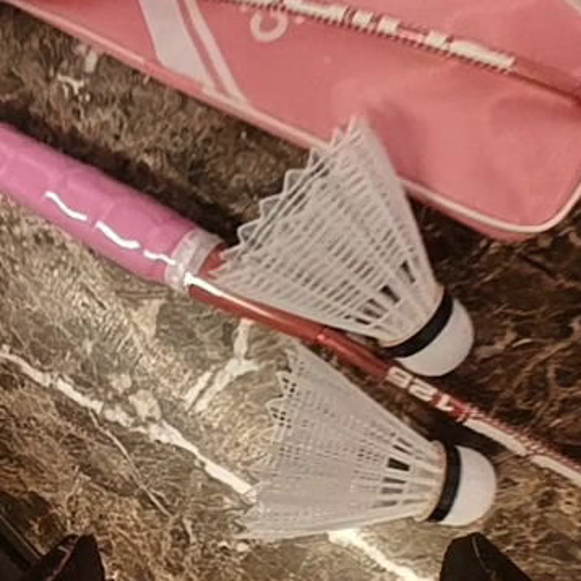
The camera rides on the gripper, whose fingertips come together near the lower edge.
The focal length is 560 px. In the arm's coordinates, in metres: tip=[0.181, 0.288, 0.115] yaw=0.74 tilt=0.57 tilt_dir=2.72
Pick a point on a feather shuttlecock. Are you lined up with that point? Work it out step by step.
Feather shuttlecock: at (330, 255)
Spot straight below the gripper: (318, 491)
Gap right in the image ≈ 0.004 m
Gap up in the image ≈ 0.062 m
Image right, in the arm's axes = (cos(yaw), sin(yaw)) = (cos(0.74), sin(0.74)) = (0.738, 0.674)
Image up, in the arm's axes = (-sin(yaw), cos(yaw)) = (-0.674, 0.738)
Move = gap right × image right + gap up × image up = 0.004 × (0.738, 0.674) + 0.062 × (-0.674, 0.738) = (-0.039, 0.048) m
Goal = tip + move = (0.181, 0.288) + (-0.039, 0.048) = (0.142, 0.336) m
Distance to move = √((-0.039)² + 0.048²) = 0.062 m
Lined up (within 0.02 m)? 0.062 ≥ 0.02, so no
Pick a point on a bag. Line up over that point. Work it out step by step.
Bag: at (492, 150)
Spot straight below the gripper: (318, 491)
Gap right in the image ≈ 0.052 m
Gap up in the image ≈ 0.099 m
Image right, in the arm's axes = (cos(yaw), sin(yaw)) = (cos(0.74), sin(0.74)) = (0.738, 0.674)
Image up, in the arm's axes = (-sin(yaw), cos(yaw)) = (-0.674, 0.738)
Move = gap right × image right + gap up × image up = 0.052 × (0.738, 0.674) + 0.099 × (-0.674, 0.738) = (-0.028, 0.108) m
Goal = tip + move = (0.181, 0.288) + (-0.028, 0.108) = (0.153, 0.396) m
Distance to move = √((-0.028)² + 0.108²) = 0.112 m
Lined up before moving (within 0.02 m)? 0.112 ≥ 0.02, so no
